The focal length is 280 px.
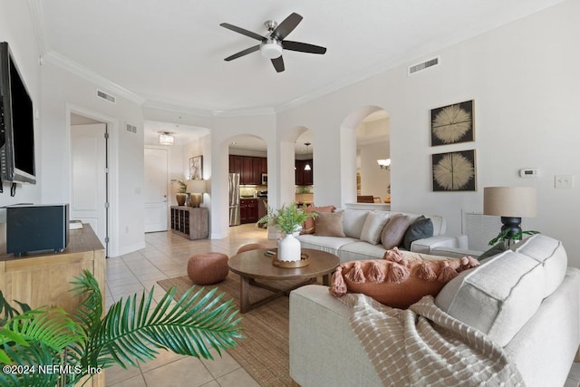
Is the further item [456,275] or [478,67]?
[478,67]

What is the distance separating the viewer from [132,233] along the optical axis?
5.22m

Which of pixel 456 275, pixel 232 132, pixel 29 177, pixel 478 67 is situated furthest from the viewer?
pixel 232 132

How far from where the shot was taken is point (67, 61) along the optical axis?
381cm

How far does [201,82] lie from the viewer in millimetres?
4668

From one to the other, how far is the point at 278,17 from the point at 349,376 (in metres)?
3.20

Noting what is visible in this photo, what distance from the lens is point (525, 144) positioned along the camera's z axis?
2.91 metres

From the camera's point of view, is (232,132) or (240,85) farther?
(232,132)

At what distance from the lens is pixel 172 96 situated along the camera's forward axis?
5.37m

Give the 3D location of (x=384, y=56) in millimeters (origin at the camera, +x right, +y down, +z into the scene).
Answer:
(1316, -1902, 3867)

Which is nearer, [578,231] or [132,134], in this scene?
[578,231]

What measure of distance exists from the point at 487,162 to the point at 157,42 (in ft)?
13.6

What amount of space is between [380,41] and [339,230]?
2.48m

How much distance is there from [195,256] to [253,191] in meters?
7.08

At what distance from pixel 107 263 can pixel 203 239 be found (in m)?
2.30

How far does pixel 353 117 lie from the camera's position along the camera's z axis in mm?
4715

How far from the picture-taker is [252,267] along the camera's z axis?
8.25ft

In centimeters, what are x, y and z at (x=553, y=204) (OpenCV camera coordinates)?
(261, 11, 276)

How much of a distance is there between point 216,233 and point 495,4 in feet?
19.9

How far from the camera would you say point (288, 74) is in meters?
4.43

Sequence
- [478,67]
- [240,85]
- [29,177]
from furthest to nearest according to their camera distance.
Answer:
1. [240,85]
2. [478,67]
3. [29,177]

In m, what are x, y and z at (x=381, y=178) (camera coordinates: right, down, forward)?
(2.63, -0.41, 7.95)

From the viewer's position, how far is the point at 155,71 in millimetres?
4191
